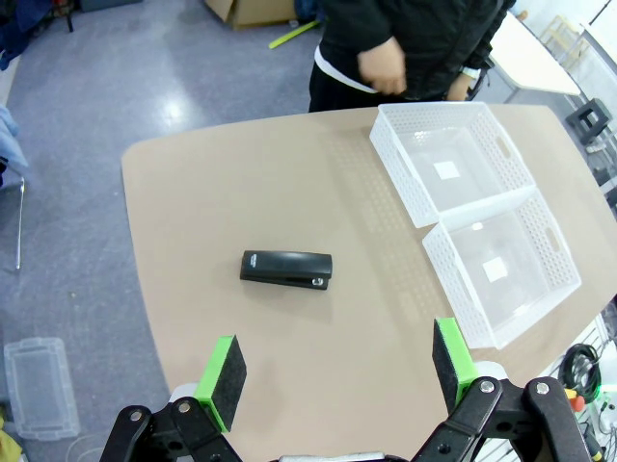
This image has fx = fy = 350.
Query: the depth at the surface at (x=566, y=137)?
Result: Roughly 864 millimeters
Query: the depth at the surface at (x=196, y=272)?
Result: Roughly 445 millimeters
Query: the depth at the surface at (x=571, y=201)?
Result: Roughly 729 millimeters
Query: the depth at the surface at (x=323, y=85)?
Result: Roughly 812 millimeters
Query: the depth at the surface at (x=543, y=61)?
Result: Roughly 1097 millimeters
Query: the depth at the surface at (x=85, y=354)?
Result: Roughly 1089 millimeters
